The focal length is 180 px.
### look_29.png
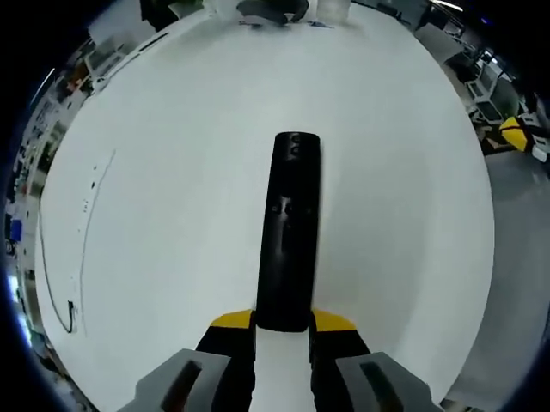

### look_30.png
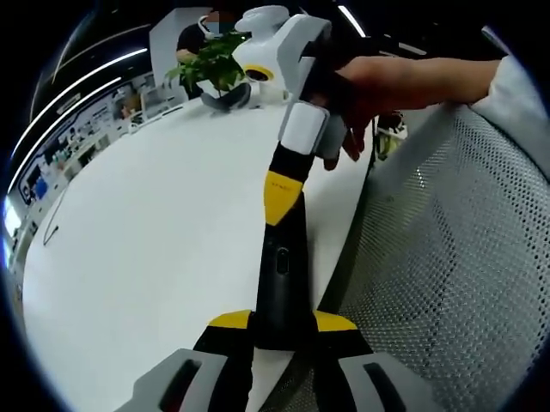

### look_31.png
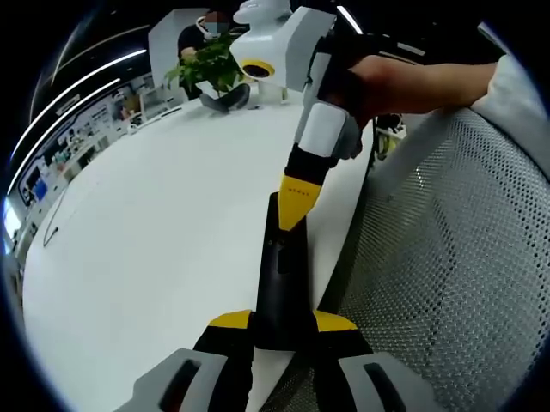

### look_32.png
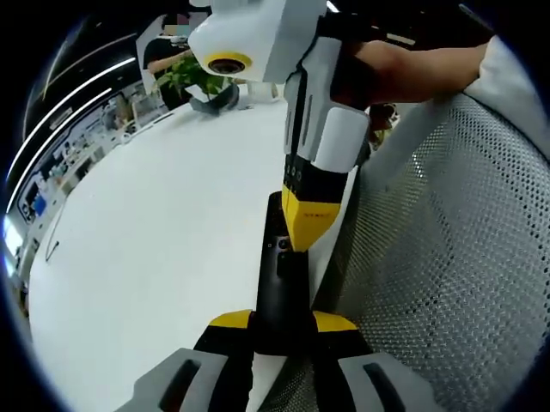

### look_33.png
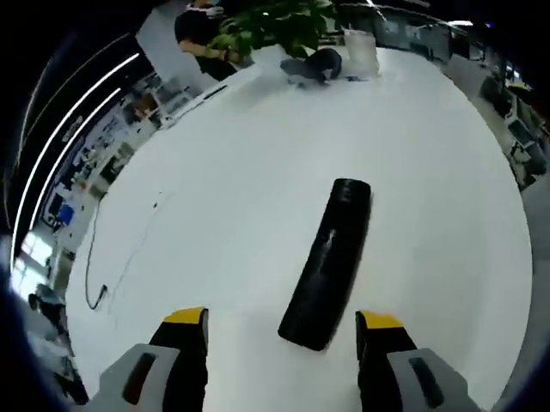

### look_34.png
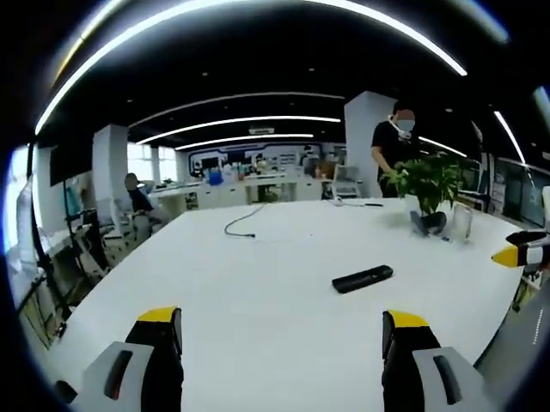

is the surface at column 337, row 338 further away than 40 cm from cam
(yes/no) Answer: No.
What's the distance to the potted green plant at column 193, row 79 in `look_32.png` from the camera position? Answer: Estimated at 42.6 cm.
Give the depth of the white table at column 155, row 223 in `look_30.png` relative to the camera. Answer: The camera is 19.2 cm from the white table at column 155, row 223 in `look_30.png`.
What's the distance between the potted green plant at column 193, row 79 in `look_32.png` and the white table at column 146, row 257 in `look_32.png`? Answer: They're about 61.2 cm apart.
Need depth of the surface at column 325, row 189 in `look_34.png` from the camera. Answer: The depth is 289.8 cm.
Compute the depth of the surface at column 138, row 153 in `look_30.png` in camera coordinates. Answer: 36.1 cm, roughly.
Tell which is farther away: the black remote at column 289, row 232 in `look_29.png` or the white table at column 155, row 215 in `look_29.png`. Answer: The white table.
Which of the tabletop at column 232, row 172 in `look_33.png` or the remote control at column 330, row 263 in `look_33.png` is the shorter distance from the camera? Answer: The remote control is closer to the camera.
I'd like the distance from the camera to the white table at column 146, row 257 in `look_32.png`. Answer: About 16.6 cm from the camera.
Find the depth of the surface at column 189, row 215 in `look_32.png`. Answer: It's roughly 20.4 cm from the lens.
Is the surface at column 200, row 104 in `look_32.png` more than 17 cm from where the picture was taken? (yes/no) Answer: Yes.
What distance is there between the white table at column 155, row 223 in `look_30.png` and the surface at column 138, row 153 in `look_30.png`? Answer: It's about 35.1 cm.
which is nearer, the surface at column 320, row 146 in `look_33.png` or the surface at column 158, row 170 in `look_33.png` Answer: Pretty sure it's the surface at column 320, row 146 in `look_33.png`.
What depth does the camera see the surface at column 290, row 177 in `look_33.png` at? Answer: Its depth is about 21.0 cm.
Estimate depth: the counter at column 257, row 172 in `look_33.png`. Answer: Somewhere near 23.0 cm.
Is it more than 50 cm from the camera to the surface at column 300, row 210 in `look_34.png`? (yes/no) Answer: Yes.
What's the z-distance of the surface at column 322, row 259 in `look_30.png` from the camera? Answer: I'd estimate 15.7 cm.
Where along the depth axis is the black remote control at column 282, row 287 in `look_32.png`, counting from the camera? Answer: It's about 11.5 cm away.
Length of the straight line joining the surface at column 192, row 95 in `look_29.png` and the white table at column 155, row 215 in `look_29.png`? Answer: 15.6 cm or so.
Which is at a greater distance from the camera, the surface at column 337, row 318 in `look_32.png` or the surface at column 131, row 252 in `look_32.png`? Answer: Probably the surface at column 131, row 252 in `look_32.png`.
